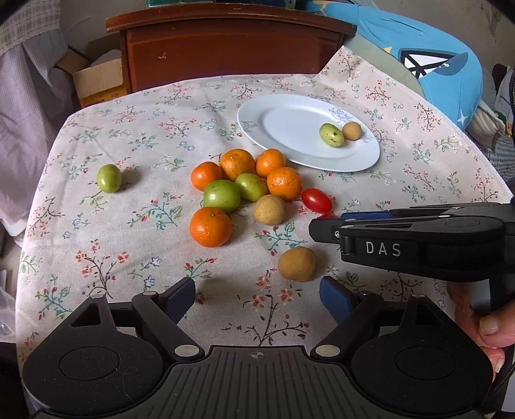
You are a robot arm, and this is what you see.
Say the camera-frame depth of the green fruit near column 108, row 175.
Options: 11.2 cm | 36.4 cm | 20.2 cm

20.2 cm

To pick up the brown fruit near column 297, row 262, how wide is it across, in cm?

2.8 cm

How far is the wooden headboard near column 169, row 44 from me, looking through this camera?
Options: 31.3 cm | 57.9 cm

31.3 cm

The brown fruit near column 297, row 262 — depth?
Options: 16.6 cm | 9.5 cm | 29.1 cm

16.6 cm

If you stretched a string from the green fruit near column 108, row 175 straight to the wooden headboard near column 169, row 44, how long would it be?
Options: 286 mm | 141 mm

286 mm

